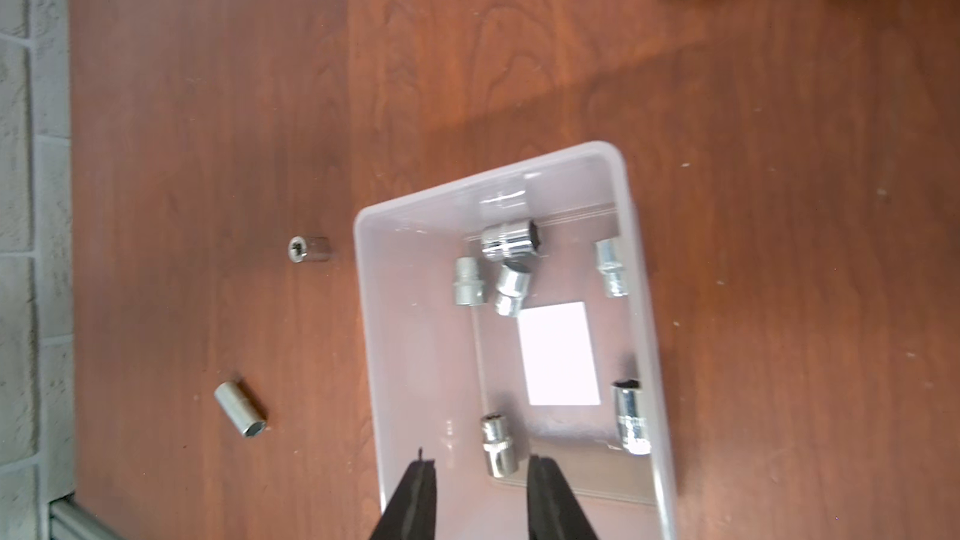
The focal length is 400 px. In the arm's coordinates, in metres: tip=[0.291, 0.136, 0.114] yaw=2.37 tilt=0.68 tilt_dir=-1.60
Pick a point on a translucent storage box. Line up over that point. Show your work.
Translucent storage box: at (421, 338)
Spot straight below the gripper: (594, 376)
Offset right in the picture ≈ -0.073 m
Offset up in the picture ≈ 0.015 m
Picture right, in the arm's axes = (cos(yaw), sin(yaw)) = (cos(2.37), sin(2.37)) = (-0.717, 0.697)
Picture up, in the arm's axes = (-sin(yaw), cos(yaw)) = (-0.697, -0.717)
Move = offset right * picture right + offset up * picture up = -0.073 * (-0.717, 0.697) + 0.015 * (-0.697, -0.717) = (0.042, -0.062) m
Goal = tip + move = (0.291, 0.136) + (0.042, -0.062) = (0.333, 0.074) m
Distance to move = sqrt(0.042^2 + (-0.062)^2) = 0.075 m
Lined up to begin with (within 0.02 m)? 0.075 >= 0.02, so no
